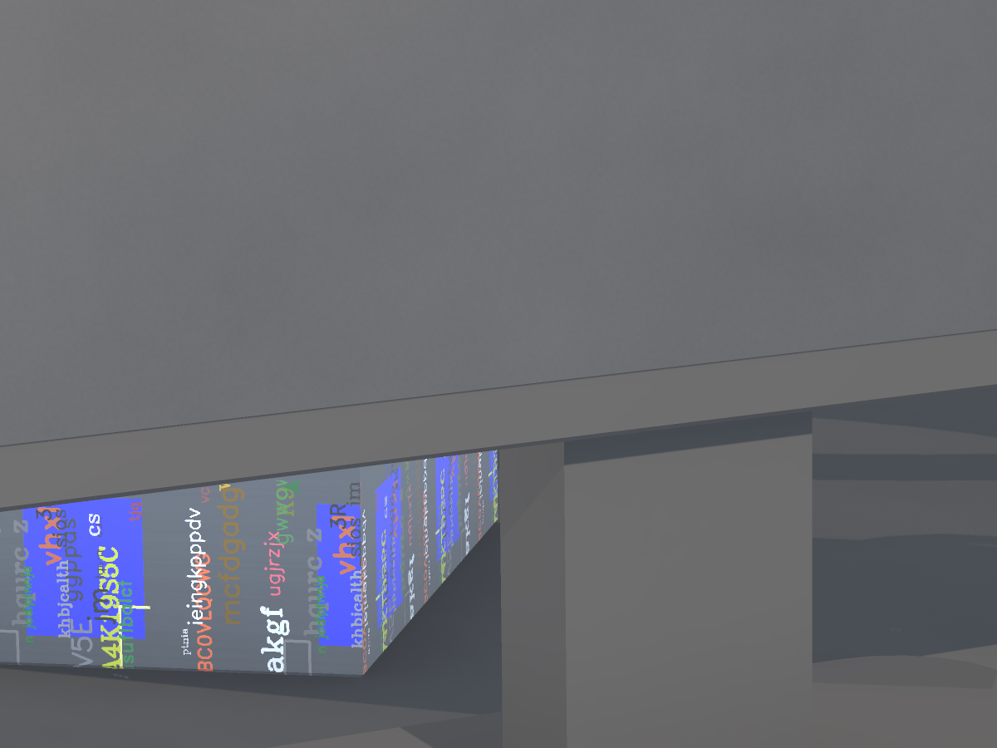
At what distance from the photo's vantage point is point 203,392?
2.714 feet

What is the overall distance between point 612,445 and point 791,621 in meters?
0.056

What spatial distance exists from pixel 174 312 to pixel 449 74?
0.220ft

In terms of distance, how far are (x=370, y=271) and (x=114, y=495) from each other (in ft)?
0.203

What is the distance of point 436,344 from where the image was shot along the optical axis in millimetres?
849

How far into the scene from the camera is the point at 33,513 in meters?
1.046

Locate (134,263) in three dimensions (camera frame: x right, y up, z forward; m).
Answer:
(-0.063, 0.019, 0.817)

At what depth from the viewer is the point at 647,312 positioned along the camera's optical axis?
870mm

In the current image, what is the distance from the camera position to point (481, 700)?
1.020 m

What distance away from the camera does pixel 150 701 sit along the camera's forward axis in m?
1.021

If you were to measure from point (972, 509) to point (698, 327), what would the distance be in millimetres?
340

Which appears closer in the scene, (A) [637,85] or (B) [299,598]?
(A) [637,85]

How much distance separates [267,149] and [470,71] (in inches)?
1.66

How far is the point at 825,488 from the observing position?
4.032 ft

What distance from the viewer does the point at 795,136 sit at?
87.9 cm

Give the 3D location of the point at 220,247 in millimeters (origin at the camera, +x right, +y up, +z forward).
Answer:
(-49, 22, 824)

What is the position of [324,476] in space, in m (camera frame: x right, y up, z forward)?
(-0.038, -0.023, 1.032)

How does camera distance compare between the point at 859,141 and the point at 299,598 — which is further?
the point at 299,598

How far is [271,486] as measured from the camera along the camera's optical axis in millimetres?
1035
